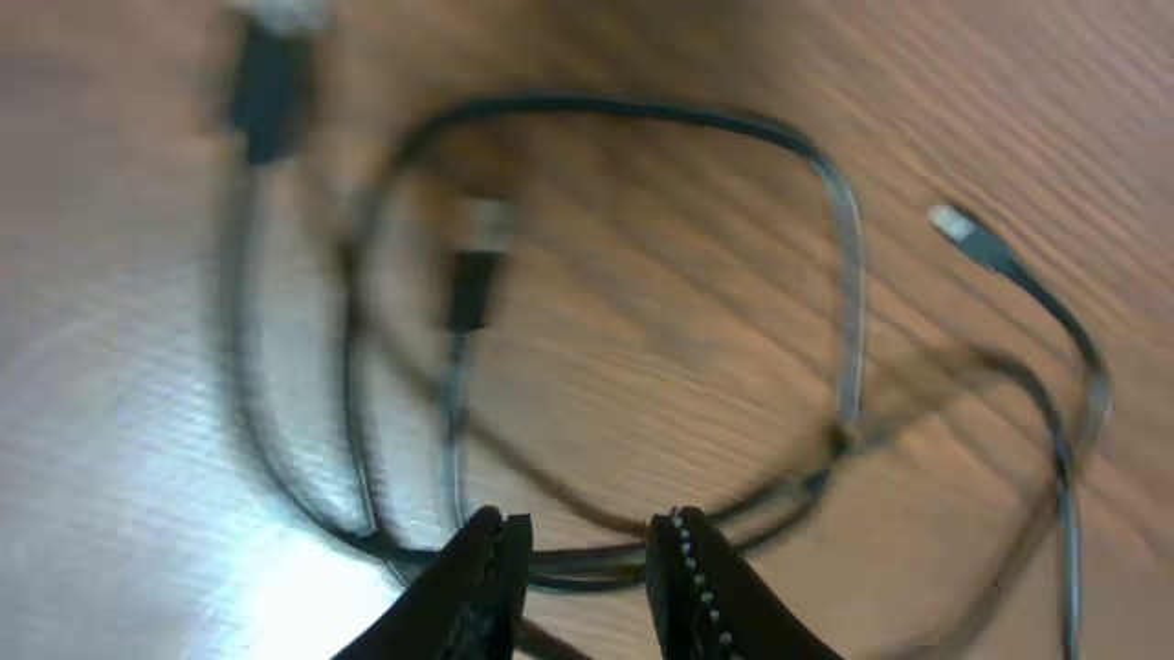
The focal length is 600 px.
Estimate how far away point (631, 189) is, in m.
0.16
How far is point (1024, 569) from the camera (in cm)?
24.1
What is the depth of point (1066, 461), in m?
0.23
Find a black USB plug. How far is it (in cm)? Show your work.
Position in the image: (479, 257)
Edges: (458, 335), (498, 199)
Span in the image = √((498 - 458)² + (335 - 199)²) = 142 px
Real span ≈ 3.6 cm
Distance from the camera = focal length · real span / span in the image = 600 · 3.6 / 142 = 15.2 cm
